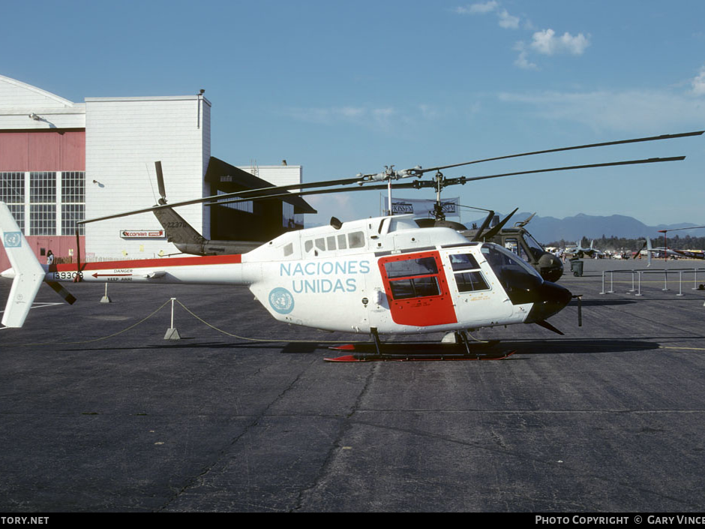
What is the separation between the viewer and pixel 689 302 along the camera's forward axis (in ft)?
87.3

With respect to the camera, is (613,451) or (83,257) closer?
(613,451)

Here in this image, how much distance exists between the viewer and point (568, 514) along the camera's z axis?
5.10 metres

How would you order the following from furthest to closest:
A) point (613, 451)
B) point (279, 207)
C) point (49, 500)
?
point (279, 207) > point (613, 451) > point (49, 500)

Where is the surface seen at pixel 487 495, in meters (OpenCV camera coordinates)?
(1.26, 2.15, 5.48)

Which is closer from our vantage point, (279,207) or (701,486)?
(701,486)

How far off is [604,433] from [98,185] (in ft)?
161

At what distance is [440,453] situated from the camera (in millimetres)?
6716

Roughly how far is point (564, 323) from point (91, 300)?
2121 centimetres

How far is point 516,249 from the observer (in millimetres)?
22506

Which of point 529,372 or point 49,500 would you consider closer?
point 49,500

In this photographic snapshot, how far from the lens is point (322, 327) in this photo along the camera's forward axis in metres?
13.5

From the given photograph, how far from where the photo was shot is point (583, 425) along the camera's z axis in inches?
307

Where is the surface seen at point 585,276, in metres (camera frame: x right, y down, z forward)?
(20.49, 1.06, 51.95)

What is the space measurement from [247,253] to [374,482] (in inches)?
356

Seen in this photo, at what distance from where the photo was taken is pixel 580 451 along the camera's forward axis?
6776 millimetres

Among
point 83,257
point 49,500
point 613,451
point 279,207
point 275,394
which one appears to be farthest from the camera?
point 279,207

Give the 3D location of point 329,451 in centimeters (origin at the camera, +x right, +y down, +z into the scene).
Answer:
(-27, 217, 681)

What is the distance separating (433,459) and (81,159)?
2022 inches

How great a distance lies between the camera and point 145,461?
21.2ft

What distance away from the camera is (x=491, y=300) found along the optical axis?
12.6 meters

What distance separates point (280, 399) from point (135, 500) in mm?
4049

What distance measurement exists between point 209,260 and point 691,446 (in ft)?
35.1
